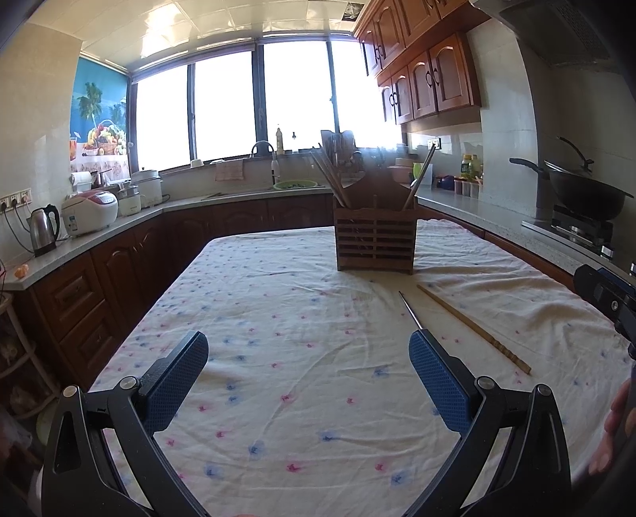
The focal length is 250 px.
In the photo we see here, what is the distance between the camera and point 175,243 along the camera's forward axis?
4.870 ft

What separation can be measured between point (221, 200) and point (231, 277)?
3.632 ft

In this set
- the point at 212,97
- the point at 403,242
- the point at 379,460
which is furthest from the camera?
the point at 212,97

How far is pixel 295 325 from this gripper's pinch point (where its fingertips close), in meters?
0.179

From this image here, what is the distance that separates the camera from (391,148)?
187.7 centimetres

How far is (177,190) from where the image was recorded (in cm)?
187.7

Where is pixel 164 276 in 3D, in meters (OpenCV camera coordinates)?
(-0.920, 0.098, 1.413)

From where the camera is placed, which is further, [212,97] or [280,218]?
[212,97]

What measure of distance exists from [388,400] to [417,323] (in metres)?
0.127

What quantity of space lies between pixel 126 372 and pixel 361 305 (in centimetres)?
32.4

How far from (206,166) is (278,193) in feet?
2.898

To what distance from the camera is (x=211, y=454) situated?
5.40 inches

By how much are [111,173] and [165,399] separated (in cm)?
236.2

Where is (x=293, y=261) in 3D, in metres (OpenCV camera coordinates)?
(-0.025, 0.001, 0.506)

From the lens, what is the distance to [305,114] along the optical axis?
1.897m

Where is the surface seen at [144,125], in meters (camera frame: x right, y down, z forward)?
(-1.597, -1.349, 1.768)

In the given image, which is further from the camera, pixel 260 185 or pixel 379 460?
pixel 260 185

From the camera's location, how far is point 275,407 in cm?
18.7

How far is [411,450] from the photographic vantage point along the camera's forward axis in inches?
5.15

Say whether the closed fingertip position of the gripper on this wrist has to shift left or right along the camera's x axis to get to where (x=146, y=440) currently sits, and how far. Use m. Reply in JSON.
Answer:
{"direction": "left", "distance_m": 0.039}

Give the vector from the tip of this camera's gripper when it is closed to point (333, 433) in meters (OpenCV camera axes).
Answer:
(0.022, 0.101, 0.028)

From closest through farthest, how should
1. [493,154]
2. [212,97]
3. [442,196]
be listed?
[493,154] → [442,196] → [212,97]

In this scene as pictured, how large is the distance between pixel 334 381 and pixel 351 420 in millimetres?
47

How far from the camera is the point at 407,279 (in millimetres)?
397

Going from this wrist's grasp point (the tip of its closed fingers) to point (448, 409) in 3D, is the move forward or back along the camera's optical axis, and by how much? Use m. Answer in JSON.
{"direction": "back", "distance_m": 0.068}

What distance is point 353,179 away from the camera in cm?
176.9

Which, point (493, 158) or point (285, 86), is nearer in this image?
point (493, 158)
